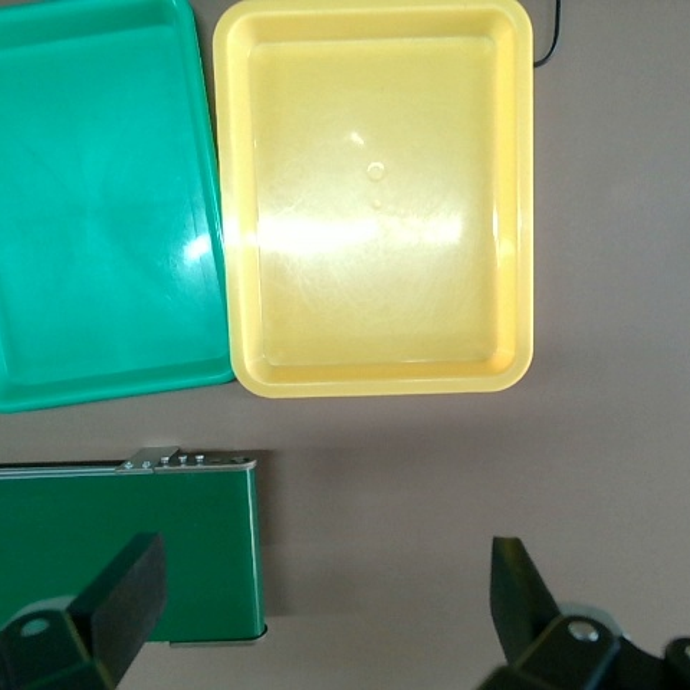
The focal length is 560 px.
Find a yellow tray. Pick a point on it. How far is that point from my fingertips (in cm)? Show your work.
Where the fingertips would meet: at (333, 550), depth ≈ 16.4 cm
Yellow tray: at (374, 118), depth ≈ 49.0 cm
Forward = object depth - fingertip depth = 49.0 - 16.4 = 32.6 cm
Right of the fingertips ≈ 1.4 cm
Down from the fingertips ≈ -26.2 cm
Distance = √(forward² + right² + down²) = √(32.6² + 1.4² + (-26.2)²) = 41.8 cm
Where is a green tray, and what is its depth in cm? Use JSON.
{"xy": [61, 114], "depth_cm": 49.0}
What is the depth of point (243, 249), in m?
0.487
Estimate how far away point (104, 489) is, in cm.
45.9
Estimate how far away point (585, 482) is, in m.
0.530
